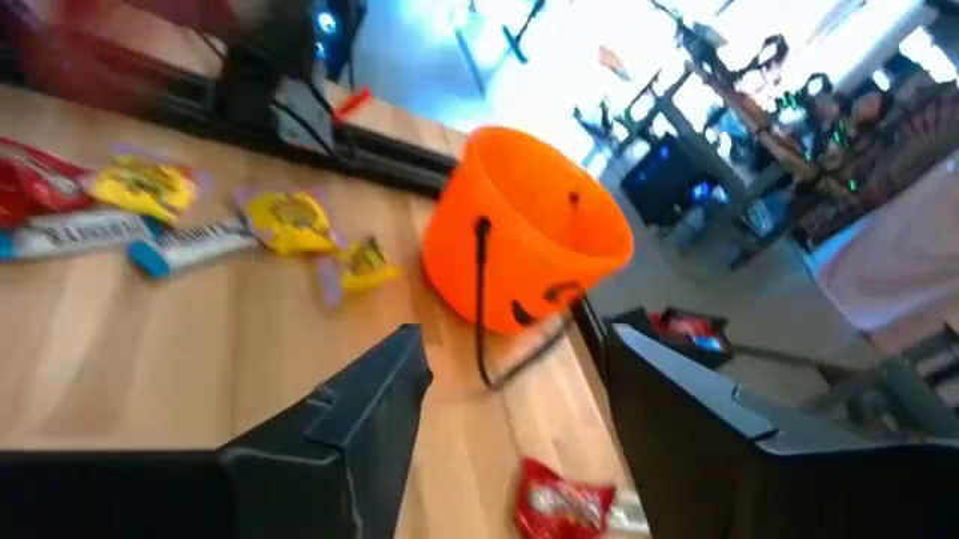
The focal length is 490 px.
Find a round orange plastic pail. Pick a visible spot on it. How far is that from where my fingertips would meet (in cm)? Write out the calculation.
Where the fingertips would meet: pixel (524, 349), depth ~ 10.9 cm
Round orange plastic pail: pixel (525, 225), depth ~ 35.8 cm
Forward = object depth - fingertip depth = 35.8 - 10.9 = 24.9 cm
Right of the fingertips ~ 2.4 cm
Down from the fingertips ~ -4.8 cm
Straight-line distance = sqrt(forward**2 + right**2 + down**2) = sqrt(24.9**2 + 2.4**2 + (-4.8)**2) = 25.5 cm
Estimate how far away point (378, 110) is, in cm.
63.9
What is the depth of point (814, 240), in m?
4.394
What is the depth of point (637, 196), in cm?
343.3
